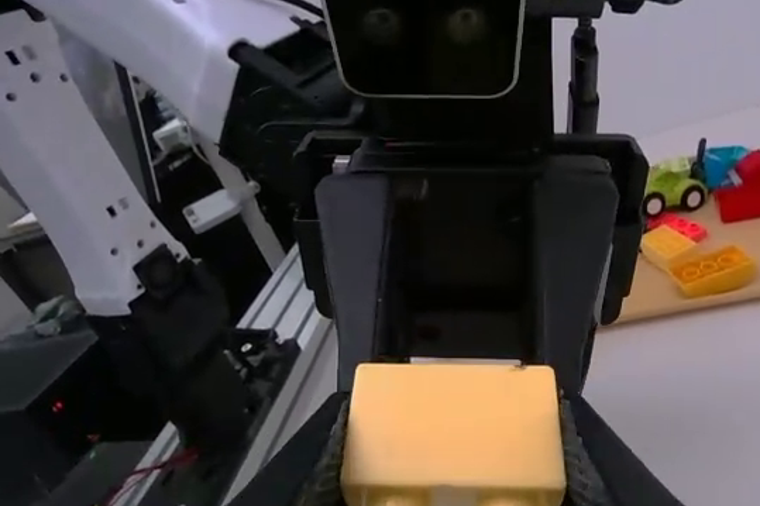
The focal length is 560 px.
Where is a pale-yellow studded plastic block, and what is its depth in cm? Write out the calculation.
Position in the image: (456, 454)
Edges: (344, 456), (563, 456)
Apparent span = 563 - 344 = 219 px
Actual span ~ 3.2 cm
Depth = focal length * actual span / apparent span = 560 * 3.2 / 219 = 8.2 cm
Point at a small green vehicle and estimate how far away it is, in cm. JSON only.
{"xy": [674, 186], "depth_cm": 58.8}
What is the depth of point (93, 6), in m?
0.251
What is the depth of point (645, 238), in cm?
53.9
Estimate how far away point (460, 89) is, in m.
0.131
